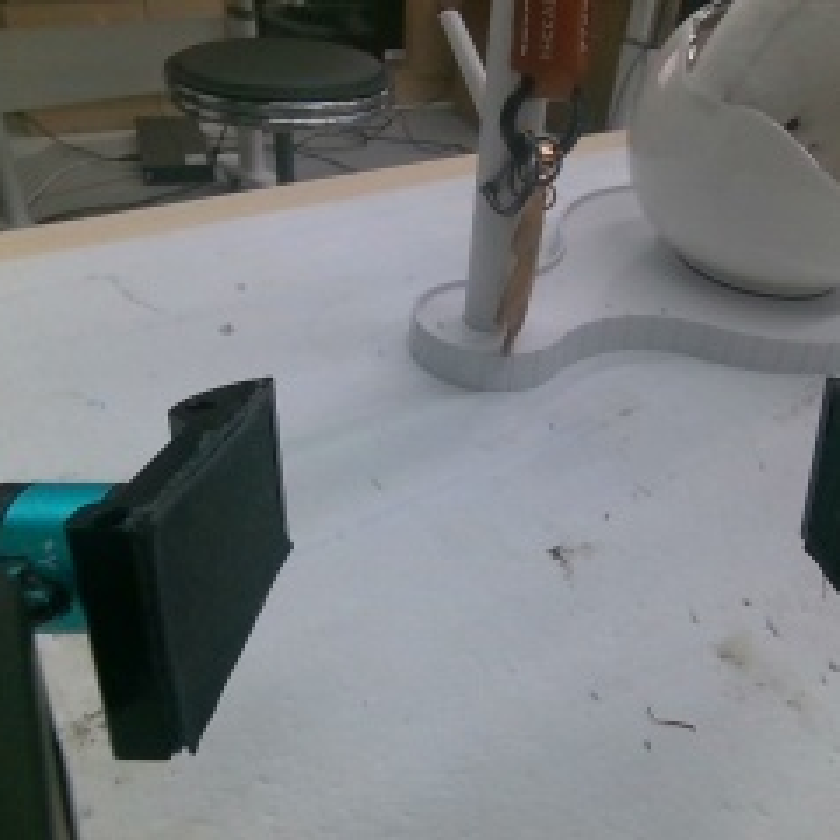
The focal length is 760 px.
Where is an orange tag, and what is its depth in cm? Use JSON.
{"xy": [547, 43], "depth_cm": 21.8}
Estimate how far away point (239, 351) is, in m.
0.277
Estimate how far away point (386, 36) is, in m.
2.533
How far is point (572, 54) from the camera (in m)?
0.221
